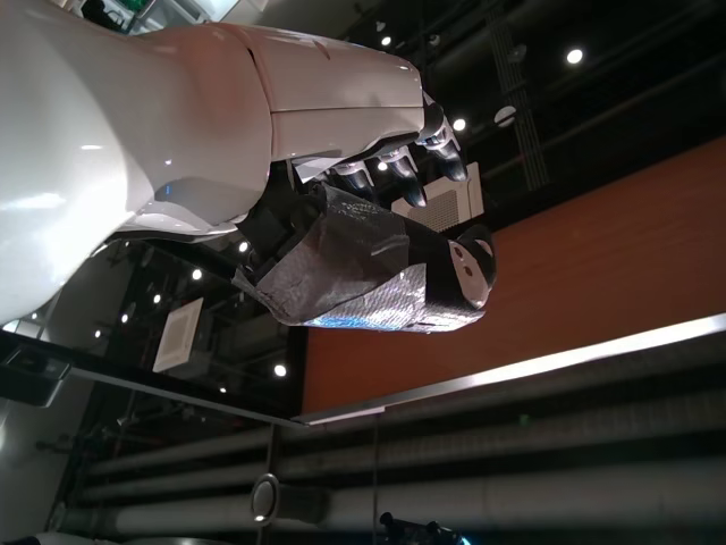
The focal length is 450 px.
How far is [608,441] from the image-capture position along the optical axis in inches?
89.07

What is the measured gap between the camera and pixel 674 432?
2.102m

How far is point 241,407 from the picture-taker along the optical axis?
0.875 metres
